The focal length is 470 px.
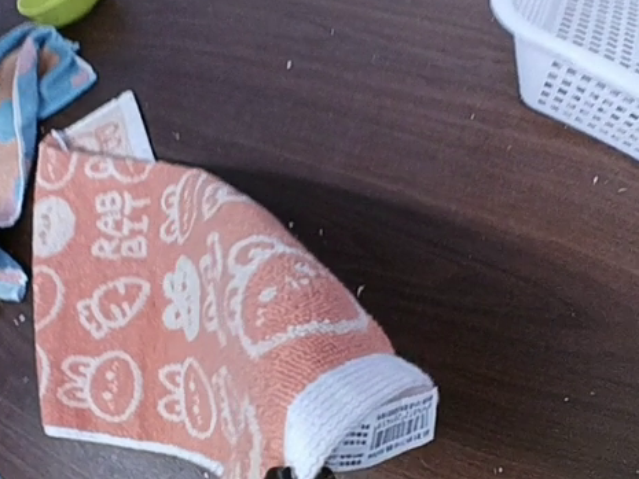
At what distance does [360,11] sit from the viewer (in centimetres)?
39.7

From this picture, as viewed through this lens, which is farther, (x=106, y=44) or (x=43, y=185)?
(x=106, y=44)

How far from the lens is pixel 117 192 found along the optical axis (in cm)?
33.2

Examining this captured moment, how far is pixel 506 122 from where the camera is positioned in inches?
13.07

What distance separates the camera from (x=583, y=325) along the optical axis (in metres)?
0.268

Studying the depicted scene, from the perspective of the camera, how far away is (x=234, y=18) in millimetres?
415

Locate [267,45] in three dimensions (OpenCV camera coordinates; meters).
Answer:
(-0.046, -0.174, 0.393)

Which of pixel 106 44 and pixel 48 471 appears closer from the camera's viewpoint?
pixel 48 471

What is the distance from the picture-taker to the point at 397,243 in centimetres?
30.7

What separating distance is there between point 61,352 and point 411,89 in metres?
0.333

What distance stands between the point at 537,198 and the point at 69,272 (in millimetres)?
347

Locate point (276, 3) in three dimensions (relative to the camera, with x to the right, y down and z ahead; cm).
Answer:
(-4.0, -23.1, 41.6)

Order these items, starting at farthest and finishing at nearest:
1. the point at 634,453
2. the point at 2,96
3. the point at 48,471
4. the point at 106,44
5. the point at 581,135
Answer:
the point at 106,44 → the point at 2,96 → the point at 581,135 → the point at 48,471 → the point at 634,453

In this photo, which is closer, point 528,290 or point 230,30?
point 528,290

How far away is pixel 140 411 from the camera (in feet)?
0.918

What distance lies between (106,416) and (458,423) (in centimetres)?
23.0

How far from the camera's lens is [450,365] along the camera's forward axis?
272 millimetres

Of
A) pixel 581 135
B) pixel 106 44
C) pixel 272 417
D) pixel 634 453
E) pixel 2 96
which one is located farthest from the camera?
pixel 106 44

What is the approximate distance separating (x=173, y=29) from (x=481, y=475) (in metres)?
0.466

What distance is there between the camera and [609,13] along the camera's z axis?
1.171 feet

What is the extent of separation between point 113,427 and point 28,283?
147 millimetres

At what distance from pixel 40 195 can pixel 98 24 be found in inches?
9.52

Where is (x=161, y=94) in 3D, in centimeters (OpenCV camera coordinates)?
(-14.1, -13.1, 38.8)
